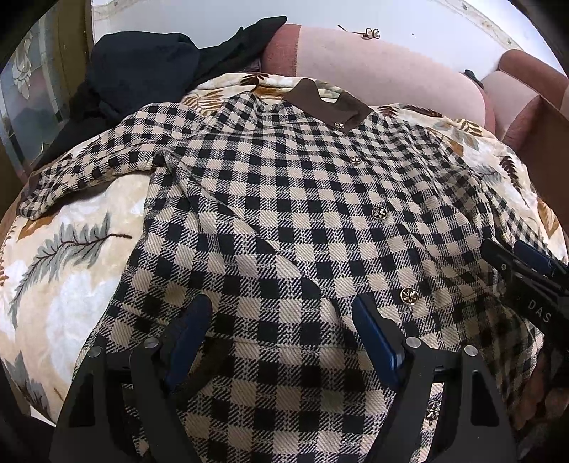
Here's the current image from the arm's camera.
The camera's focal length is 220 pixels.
Camera distance of point 381,368? Reply in plain English.
About 69 millimeters from the camera.
How much more distant from the viewpoint is the brown collar at 326,106 than point 329,286? Reply in plain English. If it isn't there, say unknown.
Just about 171 millimeters.
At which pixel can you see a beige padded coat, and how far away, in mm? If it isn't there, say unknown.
unknown
dist point 248,87 to point 443,256? Reply in plain English.
I get 481 millimeters.
